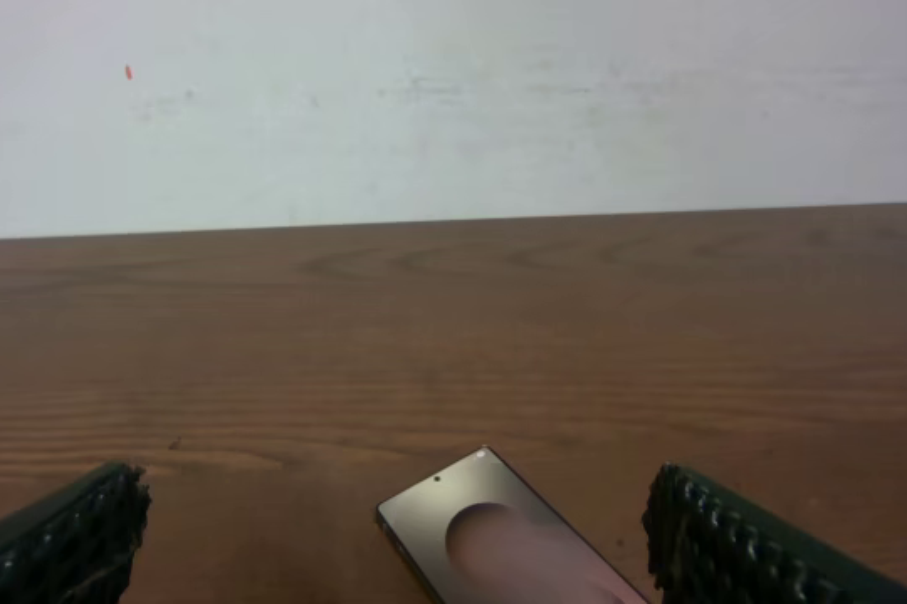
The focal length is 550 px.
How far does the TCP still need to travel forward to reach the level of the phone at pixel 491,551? 0.107m along the approach axis.
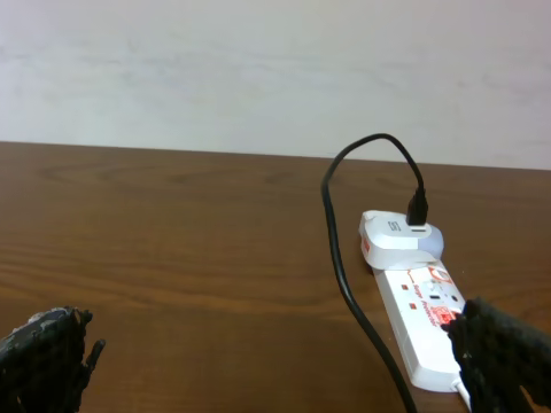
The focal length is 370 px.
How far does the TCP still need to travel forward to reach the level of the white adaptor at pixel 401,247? 0.215m along the approach axis.
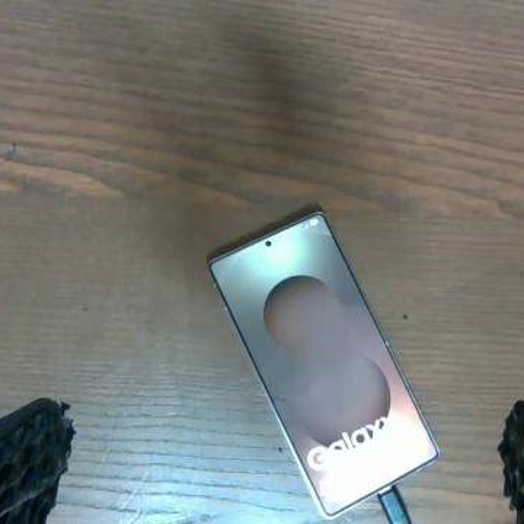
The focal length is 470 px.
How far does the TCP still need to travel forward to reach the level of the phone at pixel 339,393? 0.141m along the approach axis.
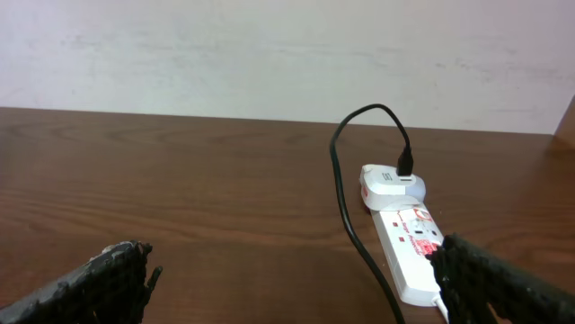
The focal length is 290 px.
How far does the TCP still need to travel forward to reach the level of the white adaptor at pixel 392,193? 0.215m along the approach axis.
